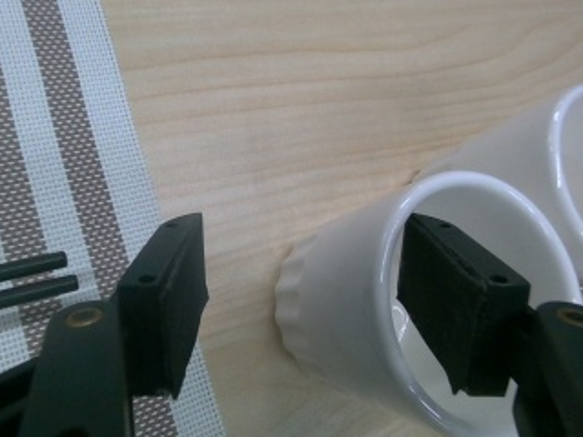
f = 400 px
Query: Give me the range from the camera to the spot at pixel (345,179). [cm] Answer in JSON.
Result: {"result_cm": 16.9}
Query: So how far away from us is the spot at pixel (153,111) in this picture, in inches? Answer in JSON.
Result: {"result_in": 5.6}
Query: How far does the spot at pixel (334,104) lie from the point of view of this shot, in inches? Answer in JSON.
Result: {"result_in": 6.9}
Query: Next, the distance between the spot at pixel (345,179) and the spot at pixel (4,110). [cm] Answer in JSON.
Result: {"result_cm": 12.7}
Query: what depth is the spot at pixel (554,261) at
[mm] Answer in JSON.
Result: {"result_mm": 109}
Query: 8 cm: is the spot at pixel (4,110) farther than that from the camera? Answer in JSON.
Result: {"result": true}
